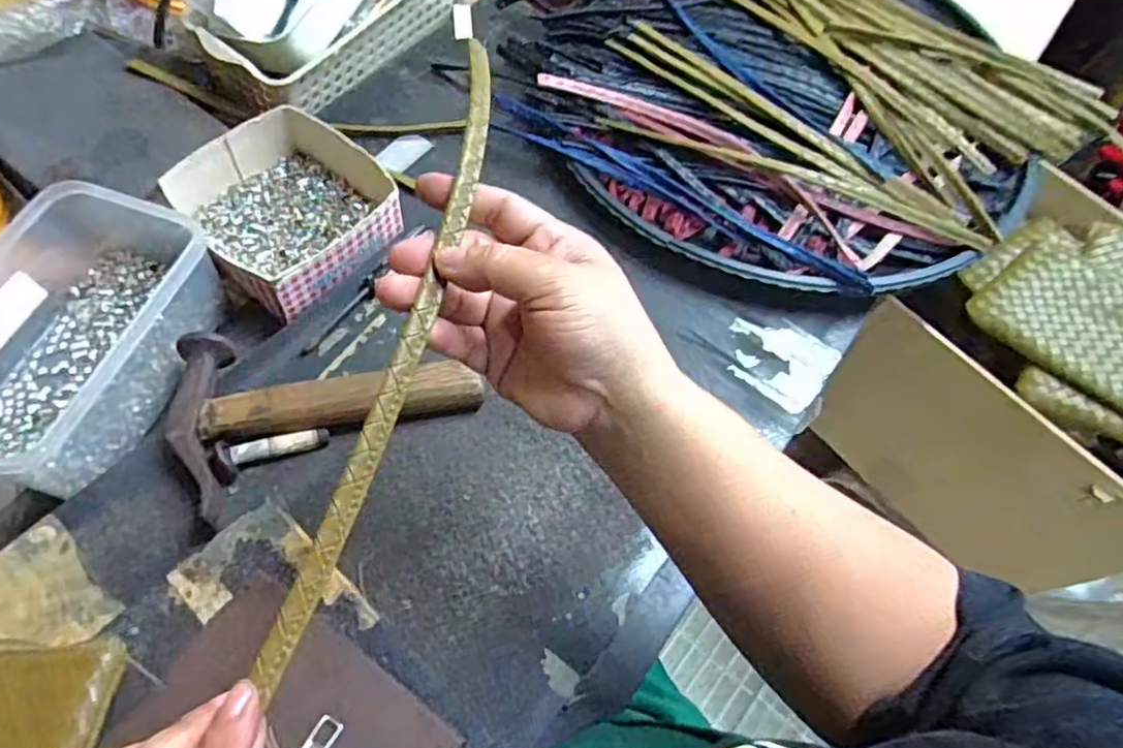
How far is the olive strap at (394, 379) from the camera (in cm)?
27.8
